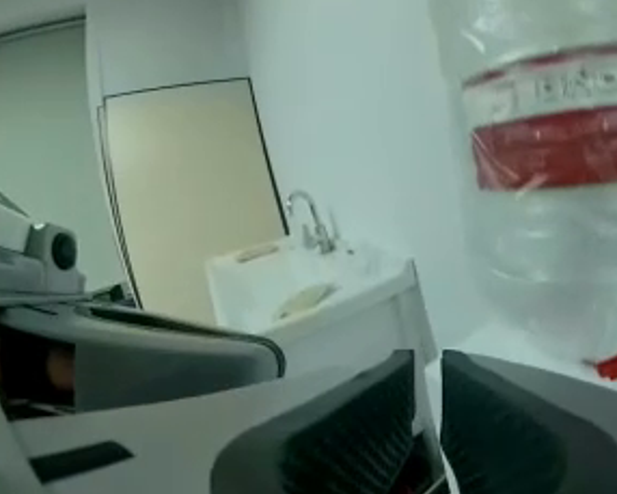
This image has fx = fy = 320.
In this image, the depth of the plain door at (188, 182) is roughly 1.81 m.
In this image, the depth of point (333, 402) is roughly 0.08 m.
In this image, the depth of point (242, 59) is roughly 1.97 m.
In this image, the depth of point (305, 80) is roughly 1.14 m.
